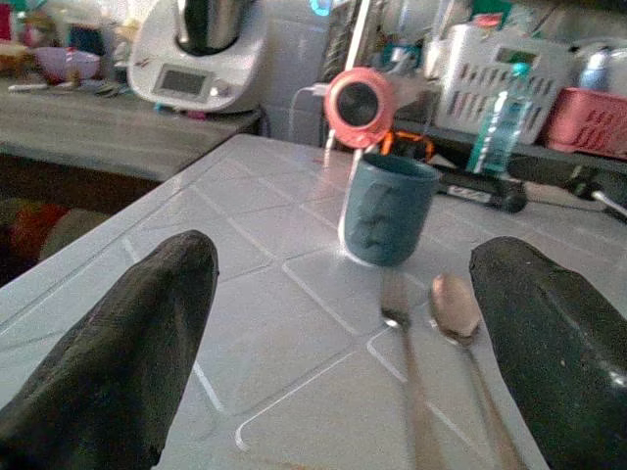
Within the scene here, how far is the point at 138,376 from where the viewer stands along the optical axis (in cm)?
6.2

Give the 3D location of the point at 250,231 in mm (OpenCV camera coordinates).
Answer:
(-62, 0, 385)

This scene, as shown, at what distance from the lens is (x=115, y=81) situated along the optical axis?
1.016 meters

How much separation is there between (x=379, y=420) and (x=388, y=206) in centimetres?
17.3

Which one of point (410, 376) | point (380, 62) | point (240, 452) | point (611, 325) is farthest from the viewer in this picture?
point (380, 62)

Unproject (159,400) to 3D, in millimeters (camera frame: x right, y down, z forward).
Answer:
(-27, 30, 70)

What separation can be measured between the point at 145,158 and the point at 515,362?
55.5 centimetres

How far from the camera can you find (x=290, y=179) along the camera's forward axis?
57.5cm

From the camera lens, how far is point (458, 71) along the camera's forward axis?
2.426ft

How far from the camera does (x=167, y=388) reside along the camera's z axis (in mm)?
73

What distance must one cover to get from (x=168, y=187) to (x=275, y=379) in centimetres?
32.0

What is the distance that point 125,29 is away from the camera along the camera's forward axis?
102.1 centimetres

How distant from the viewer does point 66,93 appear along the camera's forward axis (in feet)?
2.810

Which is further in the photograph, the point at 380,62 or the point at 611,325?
the point at 380,62

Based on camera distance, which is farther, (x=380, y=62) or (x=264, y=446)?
(x=380, y=62)

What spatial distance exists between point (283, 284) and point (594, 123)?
76.9cm

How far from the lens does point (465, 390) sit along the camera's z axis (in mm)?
235

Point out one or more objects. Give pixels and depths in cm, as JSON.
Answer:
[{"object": "fork", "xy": [397, 305], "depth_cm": 30.6}, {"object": "spoon", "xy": [456, 308], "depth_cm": 29.0}]
